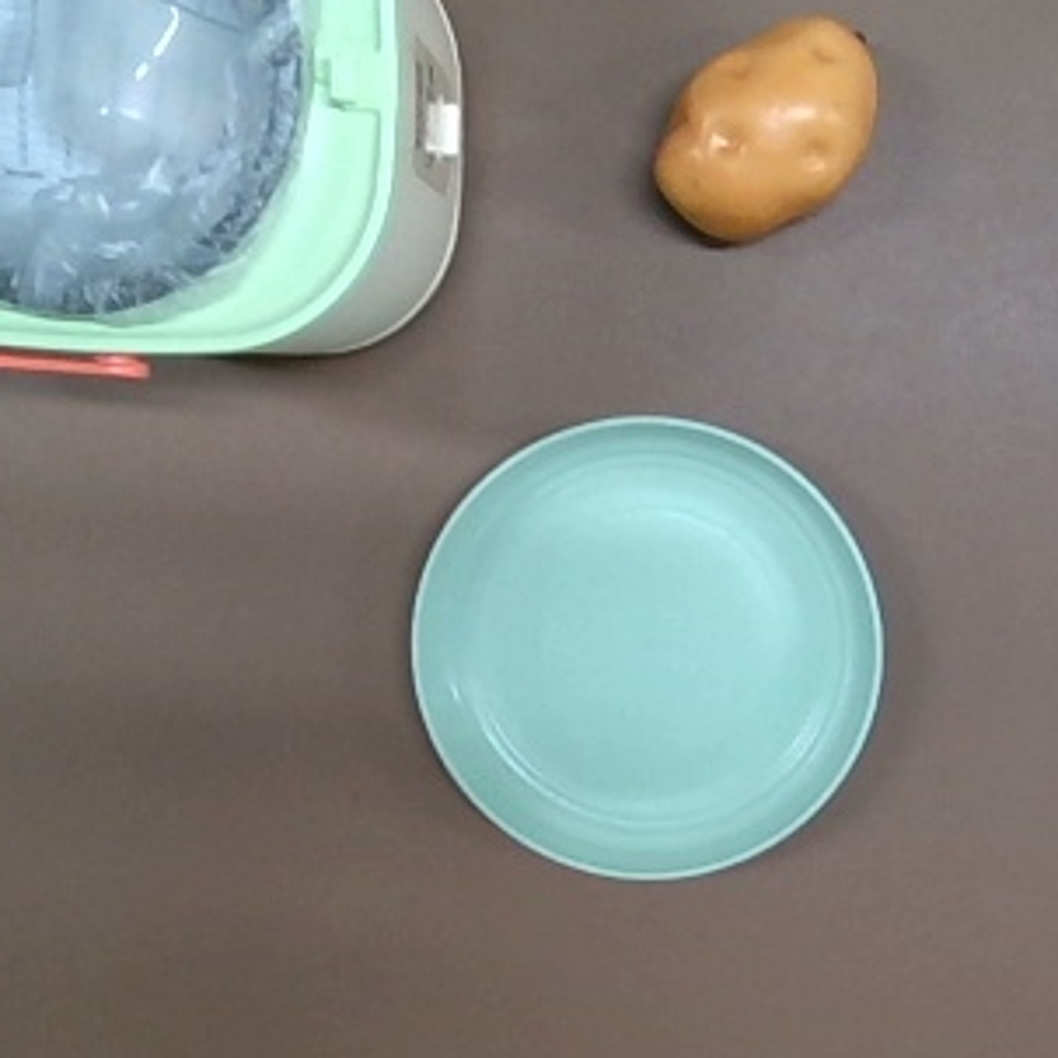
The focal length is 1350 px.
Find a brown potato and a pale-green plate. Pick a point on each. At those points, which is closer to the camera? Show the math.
Brown potato: pixel (769, 123), depth ≈ 49.3 cm
Pale-green plate: pixel (647, 644), depth ≈ 58.3 cm
Compare the depths: 49.3 < 58.3
Closer to the camera: brown potato
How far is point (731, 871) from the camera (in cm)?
61.1
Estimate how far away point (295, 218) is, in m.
0.391
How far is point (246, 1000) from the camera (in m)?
0.630
